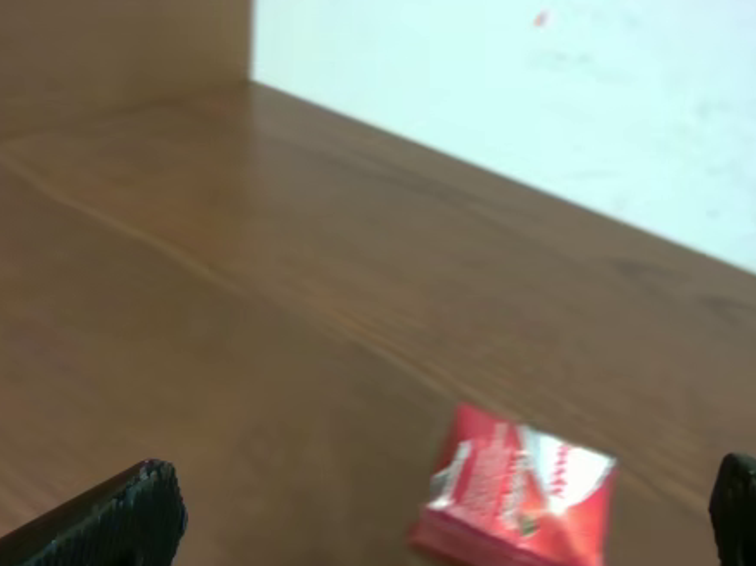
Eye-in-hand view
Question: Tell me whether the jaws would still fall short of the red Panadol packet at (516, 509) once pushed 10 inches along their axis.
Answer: No

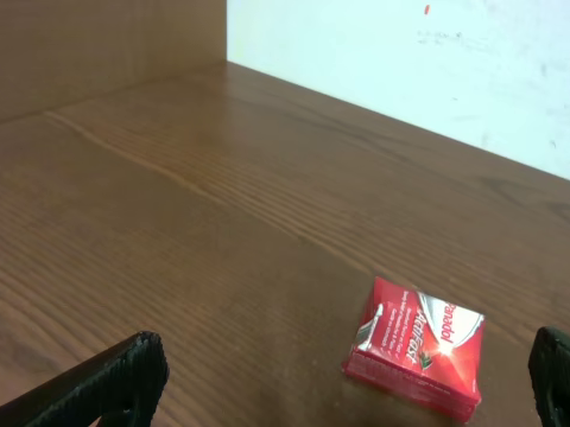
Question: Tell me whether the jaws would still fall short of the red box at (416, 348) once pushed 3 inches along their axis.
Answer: Yes

